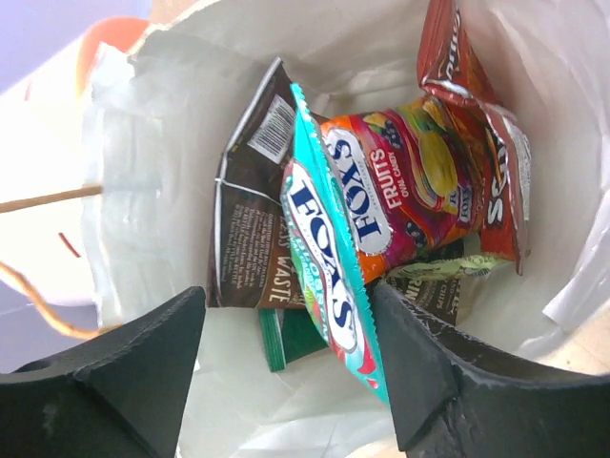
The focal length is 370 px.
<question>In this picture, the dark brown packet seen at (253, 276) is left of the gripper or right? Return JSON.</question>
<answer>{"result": "left"}</answer>
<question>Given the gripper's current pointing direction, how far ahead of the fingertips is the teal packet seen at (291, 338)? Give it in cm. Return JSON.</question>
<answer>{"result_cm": 4.7}</answer>
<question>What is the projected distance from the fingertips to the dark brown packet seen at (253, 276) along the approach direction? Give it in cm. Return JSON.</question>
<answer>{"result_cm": 6.6}</answer>
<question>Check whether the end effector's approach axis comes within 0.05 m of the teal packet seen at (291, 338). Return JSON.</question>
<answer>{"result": false}</answer>
